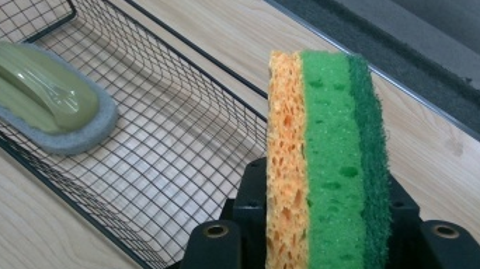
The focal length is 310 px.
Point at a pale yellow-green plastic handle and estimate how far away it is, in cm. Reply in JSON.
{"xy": [61, 109], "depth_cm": 27.0}
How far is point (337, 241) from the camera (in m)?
0.062
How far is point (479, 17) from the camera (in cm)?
135.2
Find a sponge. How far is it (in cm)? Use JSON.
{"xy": [327, 173], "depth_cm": 6.5}
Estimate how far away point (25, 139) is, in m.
0.294
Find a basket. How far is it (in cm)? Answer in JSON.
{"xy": [148, 187], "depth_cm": 29.6}
